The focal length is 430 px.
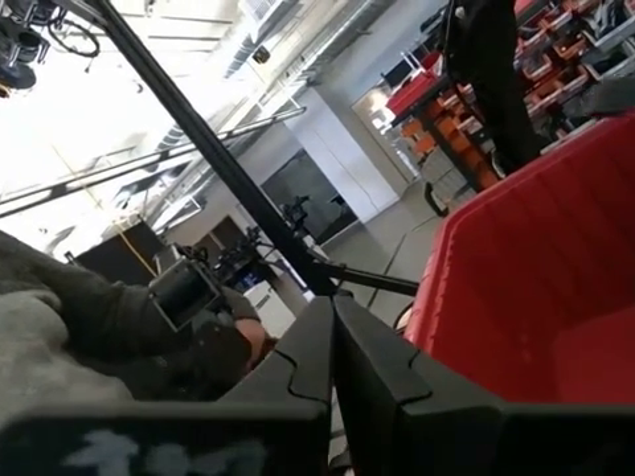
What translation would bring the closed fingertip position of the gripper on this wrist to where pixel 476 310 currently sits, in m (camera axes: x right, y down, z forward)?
(0.151, 0.051, 0.316)

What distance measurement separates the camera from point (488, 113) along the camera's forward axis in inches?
22.84

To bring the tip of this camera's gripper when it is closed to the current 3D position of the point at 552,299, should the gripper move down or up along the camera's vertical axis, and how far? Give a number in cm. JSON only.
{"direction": "down", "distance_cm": 5.6}

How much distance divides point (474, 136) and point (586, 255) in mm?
2075

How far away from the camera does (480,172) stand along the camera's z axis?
2.533 meters

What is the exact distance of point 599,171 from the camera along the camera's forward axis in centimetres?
48.4

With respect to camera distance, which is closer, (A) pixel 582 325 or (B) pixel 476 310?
(B) pixel 476 310

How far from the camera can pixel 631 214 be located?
488 mm

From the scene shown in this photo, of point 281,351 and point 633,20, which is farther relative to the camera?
point 633,20

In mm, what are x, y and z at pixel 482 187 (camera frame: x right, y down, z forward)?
(955, -297, 2559)

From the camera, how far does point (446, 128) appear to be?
2546 mm

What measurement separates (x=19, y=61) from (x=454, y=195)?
2.773 metres

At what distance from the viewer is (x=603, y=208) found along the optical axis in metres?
0.495

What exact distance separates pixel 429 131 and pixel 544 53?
0.765 metres

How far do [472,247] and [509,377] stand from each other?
16.7 cm

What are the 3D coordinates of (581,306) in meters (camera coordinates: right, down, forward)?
(0.318, 0.082, 0.535)

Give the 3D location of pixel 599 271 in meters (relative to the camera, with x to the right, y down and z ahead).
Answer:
(0.328, 0.039, 0.518)

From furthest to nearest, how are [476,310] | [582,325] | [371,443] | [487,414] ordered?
1. [582,325]
2. [476,310]
3. [371,443]
4. [487,414]

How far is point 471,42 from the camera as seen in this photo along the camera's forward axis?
512 millimetres

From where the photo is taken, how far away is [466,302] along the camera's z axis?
0.415 meters

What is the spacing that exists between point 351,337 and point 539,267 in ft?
1.711

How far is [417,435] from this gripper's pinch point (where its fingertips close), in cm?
5.7

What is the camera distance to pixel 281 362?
0.068 meters

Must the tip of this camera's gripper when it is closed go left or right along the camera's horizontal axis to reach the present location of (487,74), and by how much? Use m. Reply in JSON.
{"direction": "right", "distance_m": 0.206}

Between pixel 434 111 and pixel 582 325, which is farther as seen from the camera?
pixel 434 111

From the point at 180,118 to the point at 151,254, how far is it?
6.720 ft

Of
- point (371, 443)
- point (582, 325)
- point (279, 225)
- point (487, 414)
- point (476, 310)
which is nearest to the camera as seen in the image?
point (487, 414)
